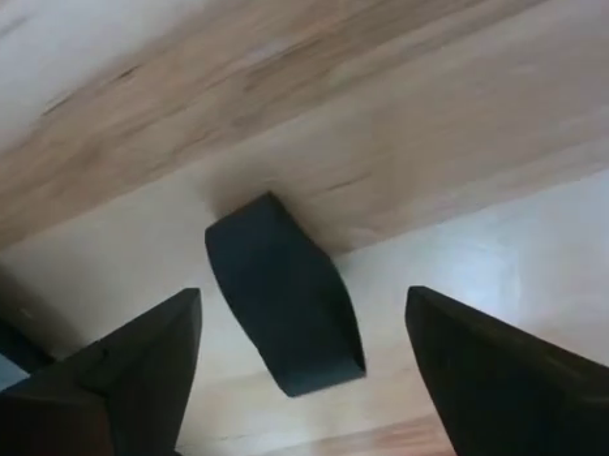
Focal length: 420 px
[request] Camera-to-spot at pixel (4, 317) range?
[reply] Seen from the camera, the spot at pixel (4, 317) lies at a depth of 14cm.
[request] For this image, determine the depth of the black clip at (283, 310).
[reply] Looking through the camera, the black clip at (283, 310) is about 10cm away.
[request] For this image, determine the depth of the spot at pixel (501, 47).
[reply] Along the camera's viewing axis, the spot at pixel (501, 47) is 8cm out.
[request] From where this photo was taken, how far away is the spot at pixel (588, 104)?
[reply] Measured from the camera, the spot at pixel (588, 104) is 9cm away.
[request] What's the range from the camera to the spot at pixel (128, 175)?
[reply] The camera is separated from the spot at pixel (128, 175) by 10cm.
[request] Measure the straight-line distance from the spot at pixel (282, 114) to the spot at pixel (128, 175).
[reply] The spot at pixel (128, 175) lies at a distance from the spot at pixel (282, 114) of about 4cm.
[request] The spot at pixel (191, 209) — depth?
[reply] The spot at pixel (191, 209) has a depth from the camera of 11cm.
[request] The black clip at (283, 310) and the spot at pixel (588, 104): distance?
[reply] The vector from the black clip at (283, 310) to the spot at pixel (588, 104) has a length of 8cm.
